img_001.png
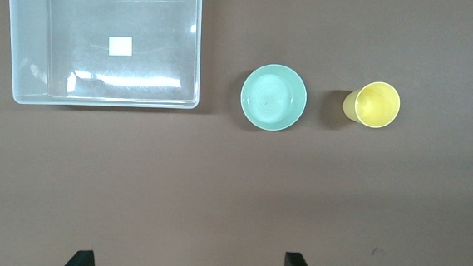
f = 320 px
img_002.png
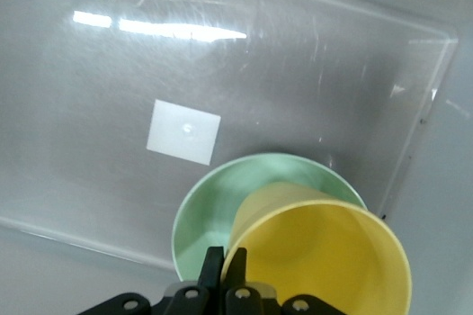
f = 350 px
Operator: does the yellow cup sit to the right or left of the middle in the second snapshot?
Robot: right
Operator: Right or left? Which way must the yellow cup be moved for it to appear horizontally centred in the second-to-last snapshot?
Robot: left
